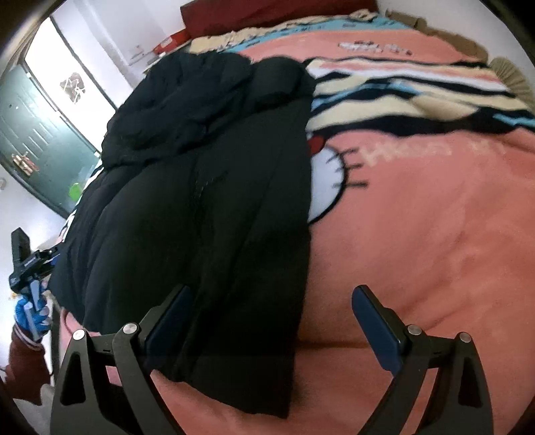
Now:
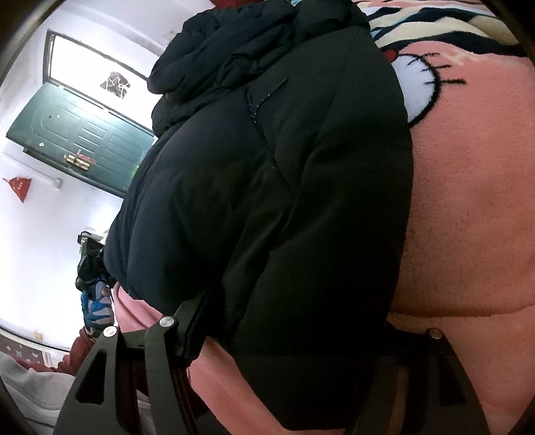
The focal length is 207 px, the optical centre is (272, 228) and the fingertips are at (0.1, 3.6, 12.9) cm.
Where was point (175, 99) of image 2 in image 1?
[129, 143]
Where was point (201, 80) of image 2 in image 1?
[155, 135]
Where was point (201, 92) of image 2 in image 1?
[153, 145]
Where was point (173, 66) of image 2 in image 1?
[133, 117]
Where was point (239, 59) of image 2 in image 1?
[192, 124]
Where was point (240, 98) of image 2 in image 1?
[188, 172]
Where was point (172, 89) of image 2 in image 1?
[128, 136]
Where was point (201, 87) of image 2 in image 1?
[154, 142]
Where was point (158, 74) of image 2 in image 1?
[120, 121]
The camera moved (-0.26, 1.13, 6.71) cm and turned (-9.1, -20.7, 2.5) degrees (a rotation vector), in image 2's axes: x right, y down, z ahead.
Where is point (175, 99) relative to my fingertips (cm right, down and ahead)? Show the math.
Same point in image 1: (129, 143)
Lens distortion: too large to triangulate
Estimated depth ≈ 19.7 cm
Right of the camera ≈ -11.8 cm
Down from the camera ≈ -15.8 cm
Offset = (right, down, depth) − fingertips = (-11.8, -15.8, 19.7) − (0.1, 3.6, 12.9) = (-11.9, -19.4, 6.8) cm
If I closed now, would that point be between the fingertips? no
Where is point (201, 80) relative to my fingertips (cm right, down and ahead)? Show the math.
Same point in image 1: (155, 135)
Lens distortion: too large to triangulate
Estimated depth ≈ 16.9 cm
Right of the camera ≈ -7.5 cm
Down from the camera ≈ -15.8 cm
Offset = (right, down, depth) − fingertips = (-7.5, -15.8, 16.9) − (0.1, 3.6, 12.9) = (-7.6, -19.4, 4.0) cm
If I closed now, would that point be between the fingertips? no
